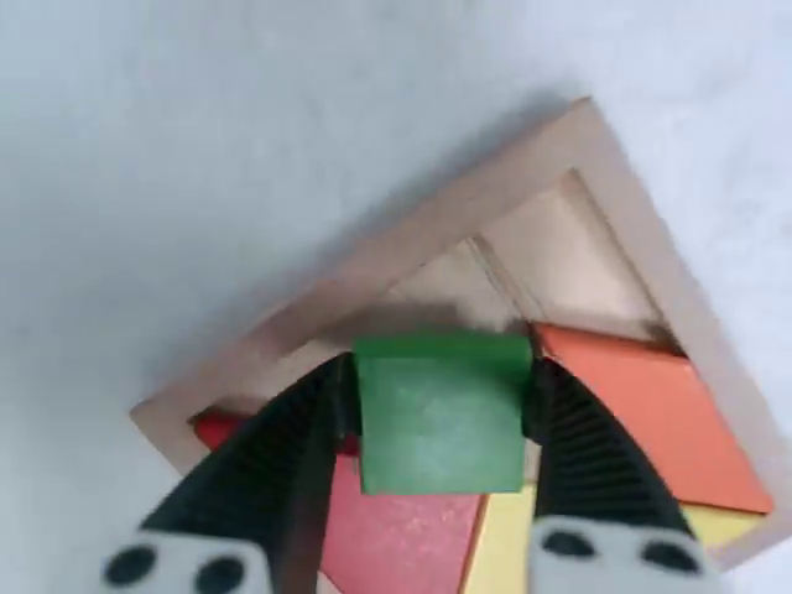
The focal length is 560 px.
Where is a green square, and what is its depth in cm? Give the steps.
Pixel: (439, 427)
Endpoints: (360, 412), (521, 412)
Size in pixels = 521 - 360 = 161 px
Real size ~ 3.4 cm
Depth = focal length * real size / size in pixels = 560 * 3.4 / 161 = 11.8 cm
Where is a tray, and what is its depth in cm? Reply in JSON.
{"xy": [371, 270], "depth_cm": 11.7}
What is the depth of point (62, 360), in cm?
12.9
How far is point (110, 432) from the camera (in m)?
0.134
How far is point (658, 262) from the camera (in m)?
0.117
